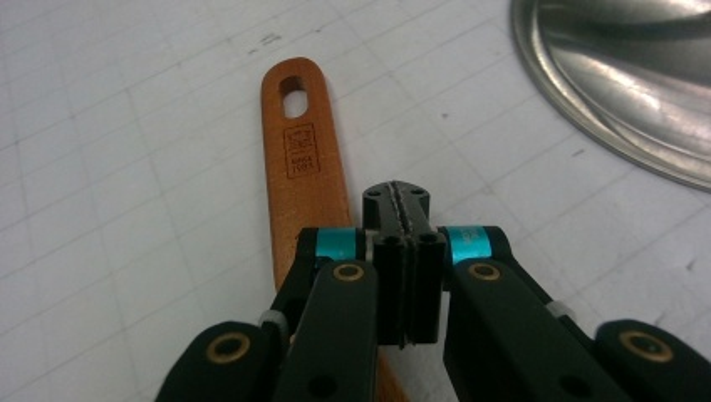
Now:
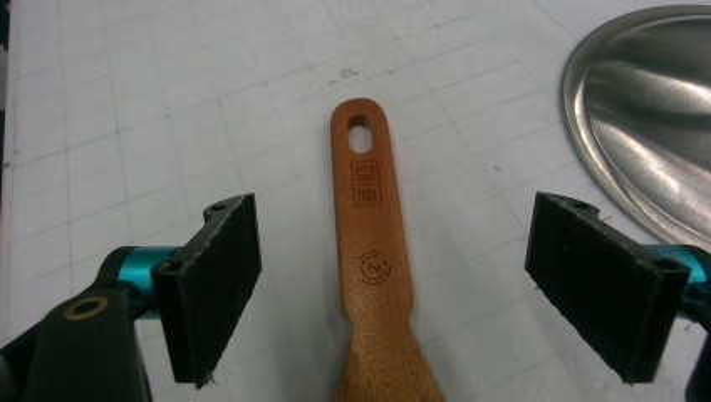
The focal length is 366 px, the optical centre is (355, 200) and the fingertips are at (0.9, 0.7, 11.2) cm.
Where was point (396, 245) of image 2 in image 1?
[338, 217]
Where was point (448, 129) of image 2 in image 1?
[386, 81]
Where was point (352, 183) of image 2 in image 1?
[285, 152]
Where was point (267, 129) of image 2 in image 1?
[183, 113]
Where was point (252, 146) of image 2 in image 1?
[166, 134]
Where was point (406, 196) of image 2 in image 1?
[349, 160]
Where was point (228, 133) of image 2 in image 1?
[140, 124]
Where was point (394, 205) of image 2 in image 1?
[335, 170]
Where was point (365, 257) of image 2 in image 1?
[301, 234]
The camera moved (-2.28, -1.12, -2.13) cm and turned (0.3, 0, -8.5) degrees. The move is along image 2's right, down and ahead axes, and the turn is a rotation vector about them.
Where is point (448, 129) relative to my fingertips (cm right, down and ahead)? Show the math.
Same point in image 1: (386, 81)
Lens distortion: small
Without the rotation = (386, 81) rotated by (-0.3, 0, 8.5) degrees = (403, 89)
Parallax in x = 403 - 448 = -45 px
Pixels from centre = 403 - 355 = 48 px
Depth = (focal length * move right - pixels from centre * move ahead) / parallax = (366 * (-2.28) - 48 * (-2.13)) / (-45) = (-834.48 - (-102.24)) / (-45) = -732.24 / (-45) = 16.3 cm
Right of the camera = (x - centre x) * depth / focal length = (448 - 355) * 16.3 / 366 = 4.1 cm
Down from the camera = (y - centre y) * depth / focal length = (129 - 200) * 16.3 / 366 = -3.2 cm
Offset = (right, down, depth) - fingertips = (4.1, -3.2, 16.3) - (0.9, 0.7, 11.2) = (3.2, -3.9, 5.1) cm
Is that point where the fingertips would close? no
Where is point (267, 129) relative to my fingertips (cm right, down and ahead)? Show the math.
Same point in image 1: (183, 113)
Lens distortion: small
Without the rotation = (183, 113) rotated by (-0.3, 0, 8.5) degrees = (198, 91)
Parallax in x = 198 - 267 = -69 px
Pixels from centre = 198 - 355 = -157 px
Depth = (focal length * move right - pixels from centre * move ahead) / parallax = (366 * (-2.28) - (-157) * (-2.13)) / (-69) = (-834.48 - 334.41) / (-69) = -1168.89 / (-69) = 16.9 cm
Right of the camera = (x - centre x) * depth / focal length = (267 - 355) * 16.9 / 366 = -4.1 cm
Down from the camera = (y - centre y) * depth / focal length = (129 - 200) * 16.9 / 366 = -3.3 cm
Offset = (right, down, depth) - fingertips = (-4.1, -3.3, 16.9) - (0.9, 0.7, 11.2) = (-5.0, -4.0, 5.7) cm
Is that point where the fingertips would close? no
